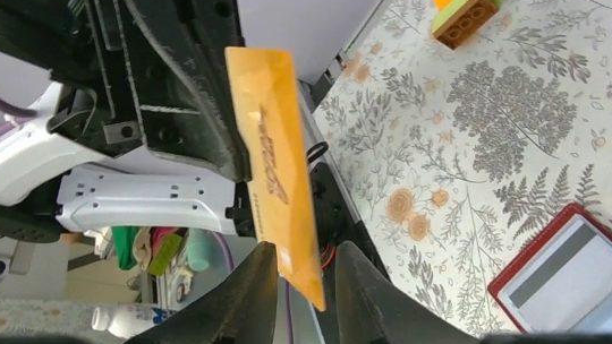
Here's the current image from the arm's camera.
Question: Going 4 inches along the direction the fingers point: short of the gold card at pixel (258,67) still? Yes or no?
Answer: No

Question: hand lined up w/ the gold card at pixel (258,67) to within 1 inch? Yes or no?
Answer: No

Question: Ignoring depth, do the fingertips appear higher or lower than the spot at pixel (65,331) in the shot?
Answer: Higher

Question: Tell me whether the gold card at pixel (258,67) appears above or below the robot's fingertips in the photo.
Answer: Above

